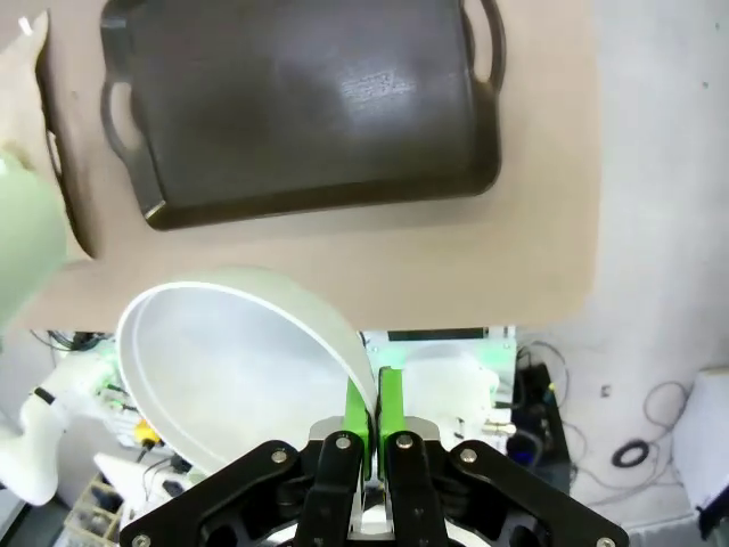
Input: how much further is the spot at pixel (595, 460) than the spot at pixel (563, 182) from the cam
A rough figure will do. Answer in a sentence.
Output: The depth of the spot at pixel (595, 460) exceeds that of the spot at pixel (563, 182) by 138 cm.
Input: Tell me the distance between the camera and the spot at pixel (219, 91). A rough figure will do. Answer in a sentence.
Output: The camera is separated from the spot at pixel (219, 91) by 37 cm.
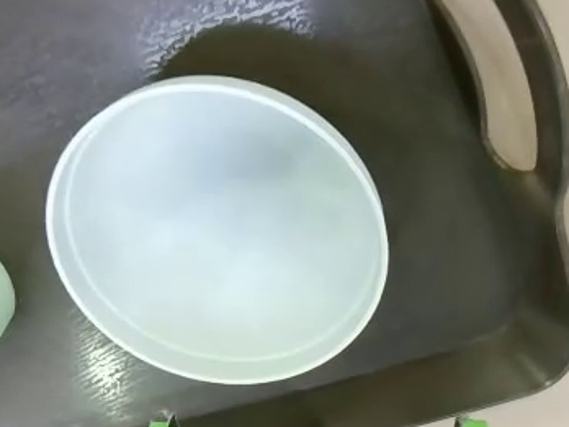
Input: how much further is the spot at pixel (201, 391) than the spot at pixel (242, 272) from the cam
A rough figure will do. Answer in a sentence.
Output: The depth of the spot at pixel (201, 391) exceeds that of the spot at pixel (242, 272) by 6 cm.
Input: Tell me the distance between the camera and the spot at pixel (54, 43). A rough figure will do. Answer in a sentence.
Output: The camera is separated from the spot at pixel (54, 43) by 22 cm.
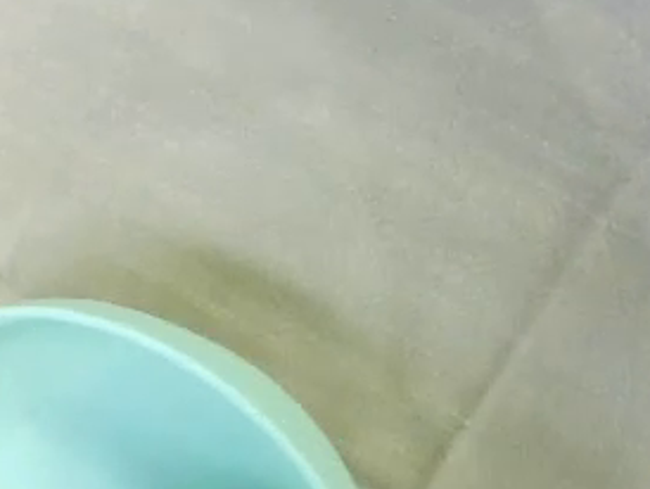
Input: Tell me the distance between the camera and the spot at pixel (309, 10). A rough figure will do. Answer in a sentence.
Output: The camera is separated from the spot at pixel (309, 10) by 17 cm.
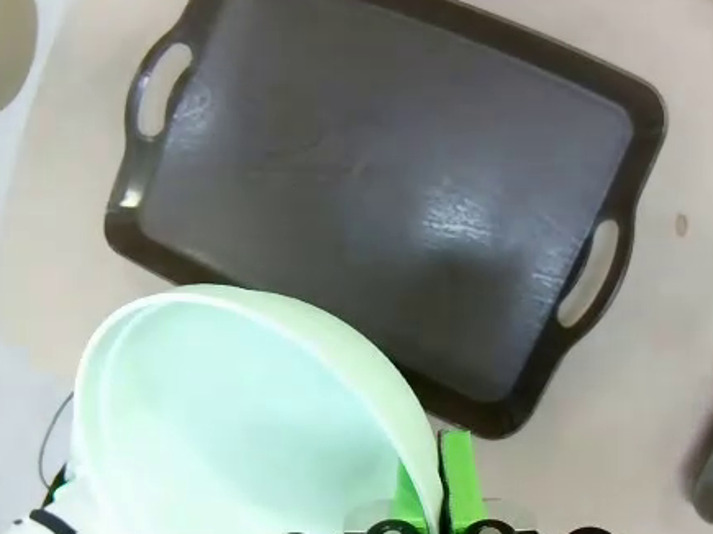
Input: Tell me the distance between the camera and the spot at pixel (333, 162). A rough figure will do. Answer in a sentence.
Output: The camera is separated from the spot at pixel (333, 162) by 46 cm.
